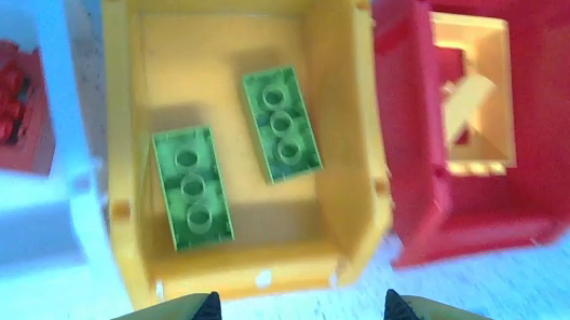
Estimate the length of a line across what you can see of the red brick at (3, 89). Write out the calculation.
Actual size ≈ 6.0 cm
Edge pixels: (3, 40), (3, 169)
Size in the image = 169 − 40 = 129 px
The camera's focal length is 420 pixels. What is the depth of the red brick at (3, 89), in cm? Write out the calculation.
Depth = focal length × actual size ÷ size in the image = 420 × 6.0 ÷ 129 = 19.5 cm
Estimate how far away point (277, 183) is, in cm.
25.9
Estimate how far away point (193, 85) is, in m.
0.250
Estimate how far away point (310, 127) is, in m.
0.243
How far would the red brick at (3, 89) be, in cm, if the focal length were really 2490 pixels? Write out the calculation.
Depth = focal length × actual size ÷ size in the image = 2490 × 6.0 ÷ 129 = 115.8 cm
